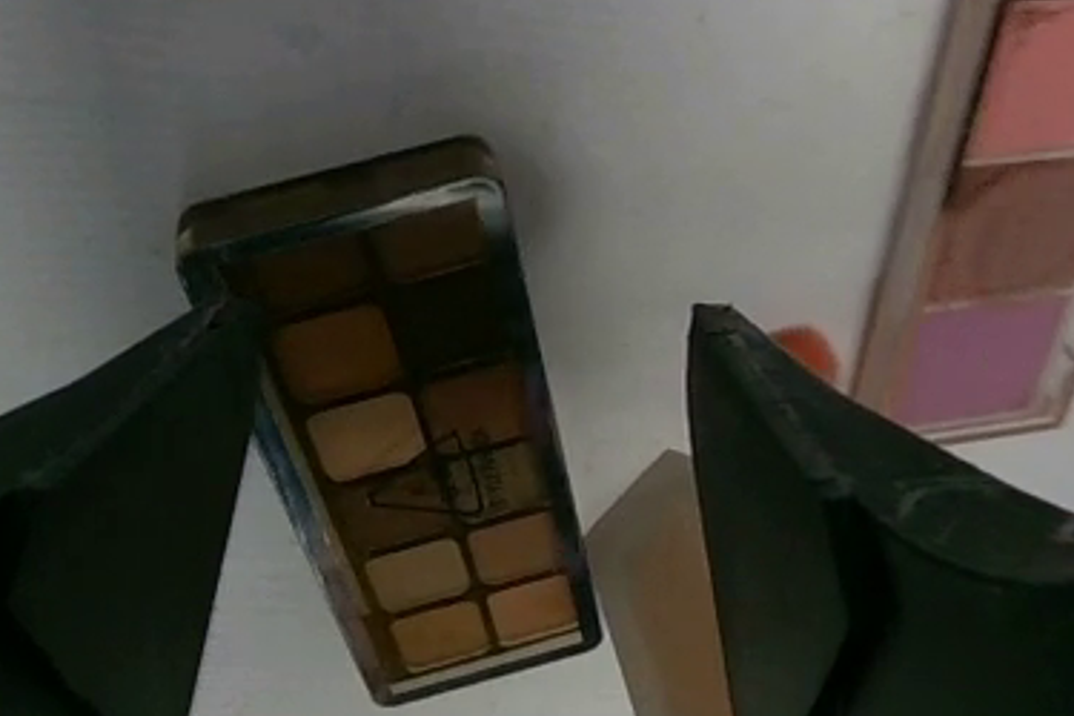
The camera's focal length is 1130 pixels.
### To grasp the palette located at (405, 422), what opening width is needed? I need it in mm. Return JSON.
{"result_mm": 50}

